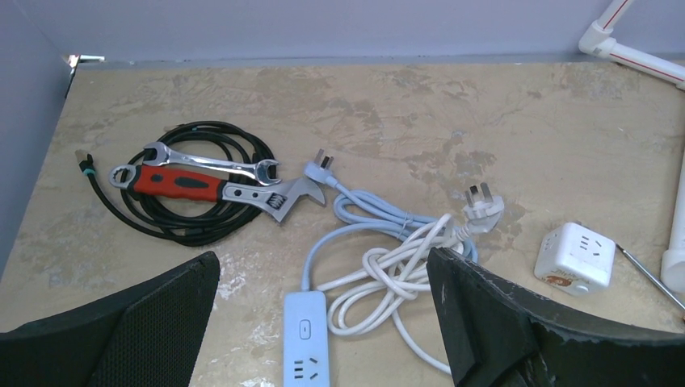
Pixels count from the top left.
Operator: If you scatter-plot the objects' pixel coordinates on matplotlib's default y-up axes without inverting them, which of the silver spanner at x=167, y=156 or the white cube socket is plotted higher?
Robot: The white cube socket.
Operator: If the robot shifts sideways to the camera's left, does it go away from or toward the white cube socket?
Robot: Away from.
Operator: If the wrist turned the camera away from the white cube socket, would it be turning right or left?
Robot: Left.
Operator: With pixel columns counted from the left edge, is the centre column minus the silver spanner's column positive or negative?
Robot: Positive.
